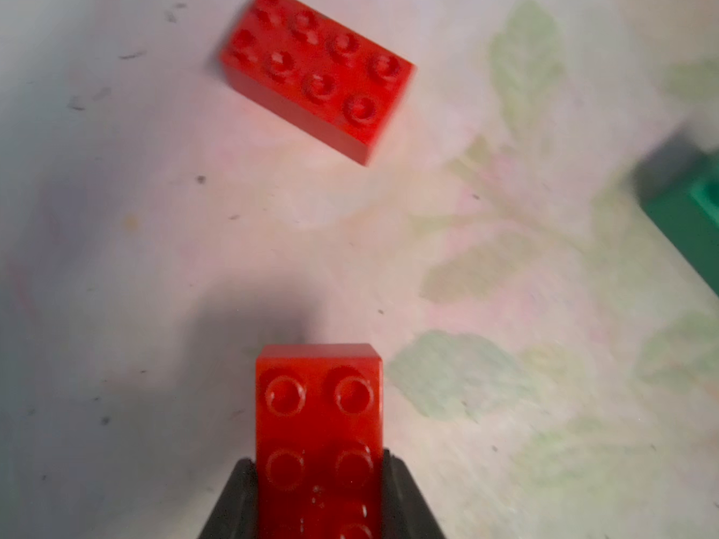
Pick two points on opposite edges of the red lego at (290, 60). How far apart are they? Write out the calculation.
Actual span: about 6.1 cm
Endpoints: (234, 30), (389, 115)
Apparent span = sqrt((389 - 234)^2 + (115 - 30)^2) = 177 px
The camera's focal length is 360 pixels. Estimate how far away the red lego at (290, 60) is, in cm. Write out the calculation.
Distance = focal length * actual span / apparent span = 360 * 6.1 / 177 = 12.4 cm
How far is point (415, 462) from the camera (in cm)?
12.8
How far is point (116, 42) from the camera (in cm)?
14.7
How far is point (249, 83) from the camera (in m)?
0.13
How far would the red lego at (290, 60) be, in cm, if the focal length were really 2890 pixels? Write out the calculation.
Distance = focal length * actual span / apparent span = 2890 * 6.1 / 177 = 99.6 cm
